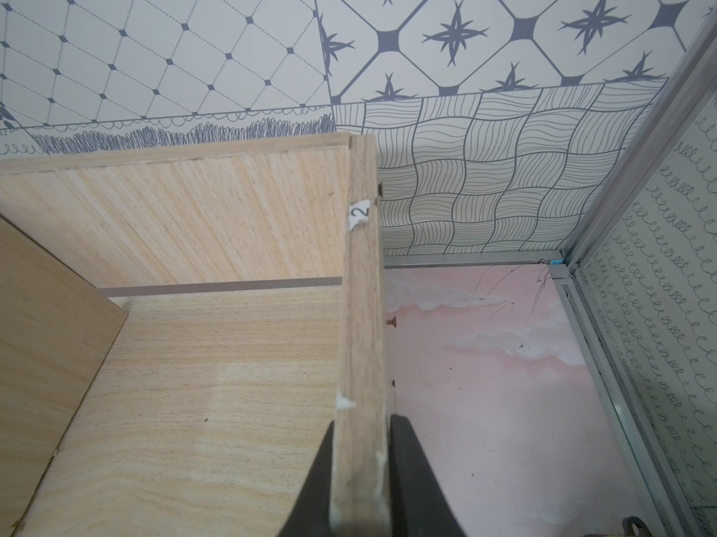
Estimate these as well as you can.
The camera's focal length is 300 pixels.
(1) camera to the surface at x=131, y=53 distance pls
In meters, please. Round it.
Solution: Maybe 0.34 meters.
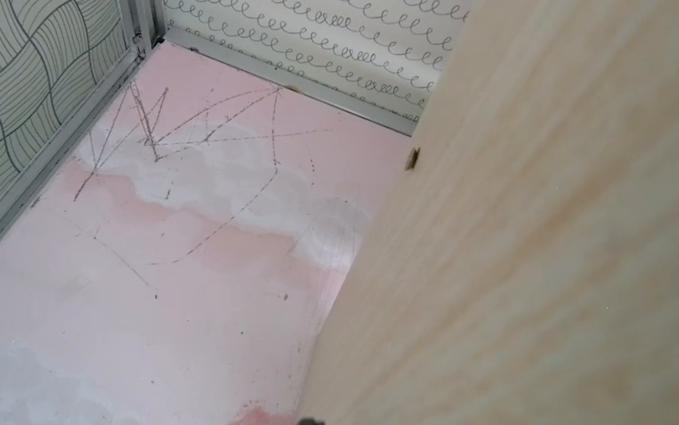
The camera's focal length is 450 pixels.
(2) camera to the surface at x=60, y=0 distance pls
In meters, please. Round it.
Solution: Maybe 0.40 meters.
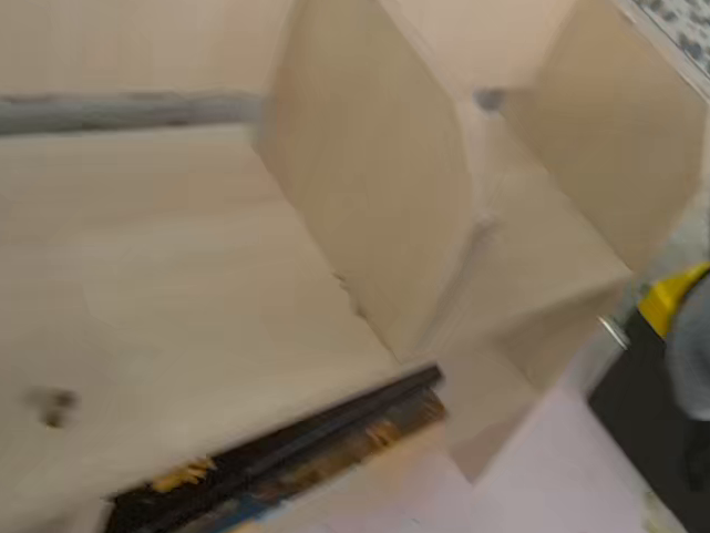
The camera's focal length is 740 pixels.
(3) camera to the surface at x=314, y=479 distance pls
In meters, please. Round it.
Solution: Maybe 0.43 meters.
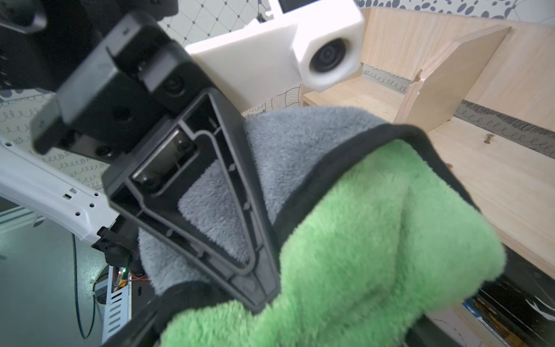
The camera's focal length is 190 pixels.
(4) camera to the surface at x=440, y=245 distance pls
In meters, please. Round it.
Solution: Maybe 0.06 meters.
